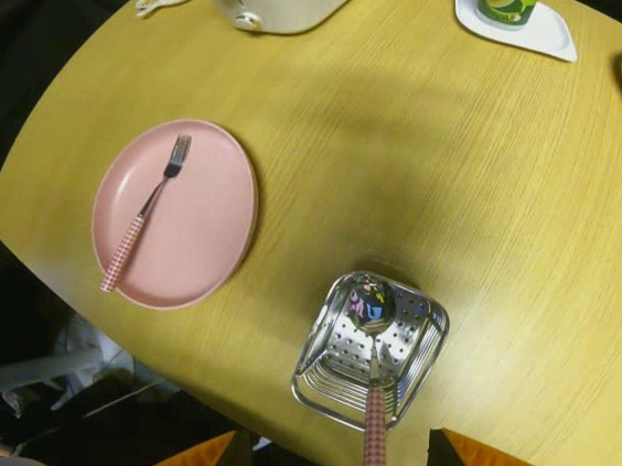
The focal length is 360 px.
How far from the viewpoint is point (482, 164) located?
29.5 centimetres

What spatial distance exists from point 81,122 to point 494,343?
1.966 feet

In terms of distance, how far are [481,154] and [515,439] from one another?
301 mm

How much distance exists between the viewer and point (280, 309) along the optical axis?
314 millimetres

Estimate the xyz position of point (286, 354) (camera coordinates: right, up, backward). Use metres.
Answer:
(-0.024, -0.123, -0.306)

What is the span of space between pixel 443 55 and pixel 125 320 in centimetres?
47.7

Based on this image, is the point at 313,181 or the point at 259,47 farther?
the point at 259,47

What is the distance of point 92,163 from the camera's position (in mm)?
404

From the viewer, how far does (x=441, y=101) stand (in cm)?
31.7

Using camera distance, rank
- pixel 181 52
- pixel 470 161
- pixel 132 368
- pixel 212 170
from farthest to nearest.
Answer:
pixel 132 368
pixel 181 52
pixel 212 170
pixel 470 161

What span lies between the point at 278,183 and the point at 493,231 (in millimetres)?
198

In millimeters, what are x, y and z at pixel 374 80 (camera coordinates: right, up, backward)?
(59, 182, -337)

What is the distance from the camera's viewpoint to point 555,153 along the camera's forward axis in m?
0.282

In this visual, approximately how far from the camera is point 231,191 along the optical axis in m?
0.340

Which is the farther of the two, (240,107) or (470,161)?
(240,107)

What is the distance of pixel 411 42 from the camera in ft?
1.115

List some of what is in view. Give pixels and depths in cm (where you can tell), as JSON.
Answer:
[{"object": "fork", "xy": [139, 220], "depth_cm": 34.8}, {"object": "spoon", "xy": [374, 410]}, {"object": "wire cutlery holder", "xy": [419, 349]}, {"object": "white coaster", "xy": [548, 38]}]

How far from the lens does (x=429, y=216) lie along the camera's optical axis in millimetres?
296
